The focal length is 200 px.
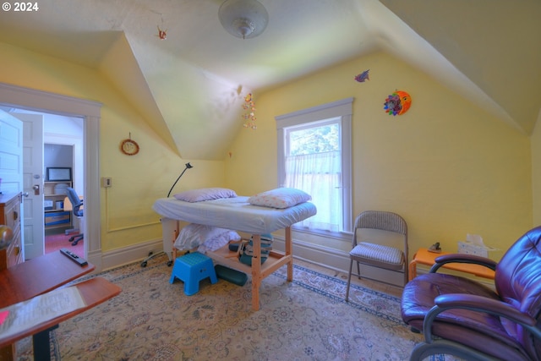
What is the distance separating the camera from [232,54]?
2258mm

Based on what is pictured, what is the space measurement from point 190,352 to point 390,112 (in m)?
2.90

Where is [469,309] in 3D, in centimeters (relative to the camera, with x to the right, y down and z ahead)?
(94, 60, 93)

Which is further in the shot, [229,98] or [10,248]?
[229,98]

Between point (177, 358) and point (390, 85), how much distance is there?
316cm

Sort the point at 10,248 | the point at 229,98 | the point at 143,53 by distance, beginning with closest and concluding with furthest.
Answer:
1. the point at 10,248
2. the point at 143,53
3. the point at 229,98

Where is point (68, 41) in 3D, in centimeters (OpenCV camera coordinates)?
(-204, -141, 199)

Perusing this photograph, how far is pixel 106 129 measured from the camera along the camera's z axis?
2602 millimetres

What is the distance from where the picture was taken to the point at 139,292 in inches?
83.3

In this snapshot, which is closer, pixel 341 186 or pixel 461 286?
pixel 461 286

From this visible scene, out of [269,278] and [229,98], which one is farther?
[229,98]

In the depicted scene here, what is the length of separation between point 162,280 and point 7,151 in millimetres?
2220

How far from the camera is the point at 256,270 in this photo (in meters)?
1.89

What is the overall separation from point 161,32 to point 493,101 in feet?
9.24

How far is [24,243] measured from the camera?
2652 millimetres

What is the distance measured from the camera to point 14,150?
7.72 feet

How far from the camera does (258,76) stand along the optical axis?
109 inches

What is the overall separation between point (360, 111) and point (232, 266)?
2.34 meters

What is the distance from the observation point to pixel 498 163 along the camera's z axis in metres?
1.75

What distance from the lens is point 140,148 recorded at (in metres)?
2.90

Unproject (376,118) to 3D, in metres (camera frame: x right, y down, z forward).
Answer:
(1.25, -0.73, 2.32)

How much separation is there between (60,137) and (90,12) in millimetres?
4246

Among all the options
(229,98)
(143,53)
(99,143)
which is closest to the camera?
(143,53)
